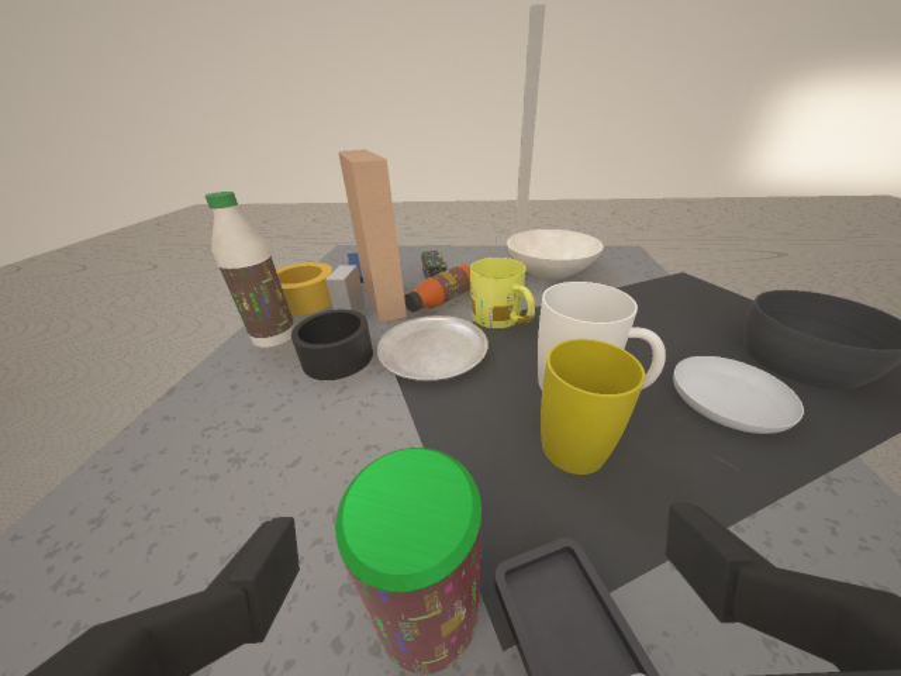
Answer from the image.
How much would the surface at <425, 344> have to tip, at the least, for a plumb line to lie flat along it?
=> About 90 degrees.
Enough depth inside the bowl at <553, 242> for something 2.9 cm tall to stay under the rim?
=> Yes.
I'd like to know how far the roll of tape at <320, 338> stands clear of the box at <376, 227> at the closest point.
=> About 4.9 cm.
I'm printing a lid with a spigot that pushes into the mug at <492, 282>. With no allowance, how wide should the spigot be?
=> About 7.6 cm.
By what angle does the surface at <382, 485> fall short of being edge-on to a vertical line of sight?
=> About 90 degrees.
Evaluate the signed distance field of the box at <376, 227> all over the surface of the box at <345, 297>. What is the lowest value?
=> About 1.1 cm.
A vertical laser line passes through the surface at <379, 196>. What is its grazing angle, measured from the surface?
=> About 0 degrees.
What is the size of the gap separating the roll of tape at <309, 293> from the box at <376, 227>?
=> About 5.0 cm.
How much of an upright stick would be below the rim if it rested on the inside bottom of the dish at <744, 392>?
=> About 1.6 cm.
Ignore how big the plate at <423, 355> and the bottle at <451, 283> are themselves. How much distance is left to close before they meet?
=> About 1.8 cm.
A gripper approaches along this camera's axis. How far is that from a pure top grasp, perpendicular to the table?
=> About 56 degrees.
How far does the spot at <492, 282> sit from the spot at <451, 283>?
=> About 10.7 cm.
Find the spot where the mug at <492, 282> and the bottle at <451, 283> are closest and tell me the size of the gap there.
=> About 3.9 cm.
